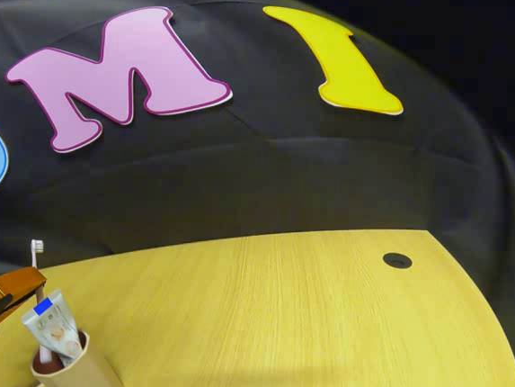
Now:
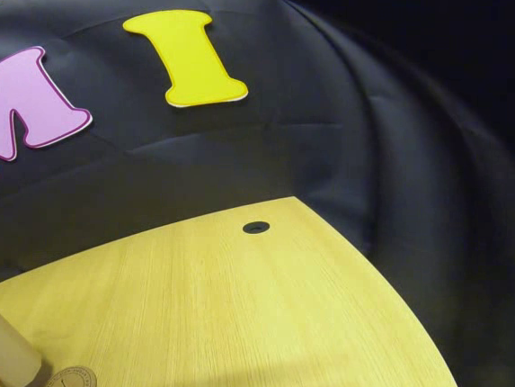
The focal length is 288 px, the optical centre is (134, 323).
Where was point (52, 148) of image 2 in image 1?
[179, 118]
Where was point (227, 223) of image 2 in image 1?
[362, 247]
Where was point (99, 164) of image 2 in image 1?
[232, 147]
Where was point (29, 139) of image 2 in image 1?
[150, 104]
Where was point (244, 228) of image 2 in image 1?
[385, 258]
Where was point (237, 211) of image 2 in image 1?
[372, 234]
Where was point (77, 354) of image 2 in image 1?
[184, 378]
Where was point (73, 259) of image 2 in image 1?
[176, 251]
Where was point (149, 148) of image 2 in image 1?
[293, 142]
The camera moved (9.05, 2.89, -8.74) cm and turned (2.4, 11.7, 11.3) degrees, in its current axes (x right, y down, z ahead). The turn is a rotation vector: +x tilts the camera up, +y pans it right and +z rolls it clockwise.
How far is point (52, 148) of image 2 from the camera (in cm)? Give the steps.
In image 1: (179, 118)
Lens distortion: too large to triangulate
Depth ~ 47.4 cm
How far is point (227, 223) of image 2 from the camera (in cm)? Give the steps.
In image 1: (362, 247)
Lens distortion: too large to triangulate
Depth ~ 52.8 cm
